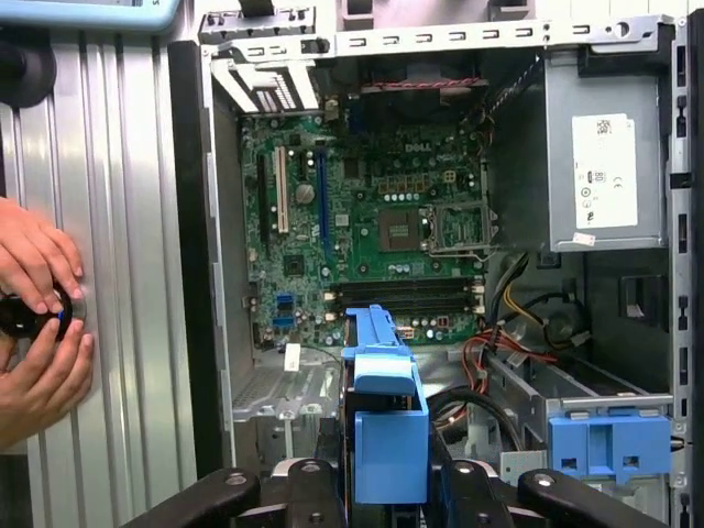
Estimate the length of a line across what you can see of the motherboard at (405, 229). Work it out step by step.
Physical size ~ 24.6 cm
Edges: (247, 233), (491, 227)
Size in pixels = sqrt((491 - 247)**2 + (233 - 227)**2) = 244 px
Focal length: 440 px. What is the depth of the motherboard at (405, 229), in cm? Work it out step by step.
Distance from the camera = focal length * physical size / size in pixels = 440 * 24.6 / 244 = 44.4 cm
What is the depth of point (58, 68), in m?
0.47
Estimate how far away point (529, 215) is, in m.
0.34
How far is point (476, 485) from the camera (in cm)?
10.3
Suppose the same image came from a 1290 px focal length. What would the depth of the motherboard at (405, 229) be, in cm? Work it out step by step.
Distance from the camera = focal length * physical size / size in pixels = 1290 * 24.6 / 244 = 130.1 cm
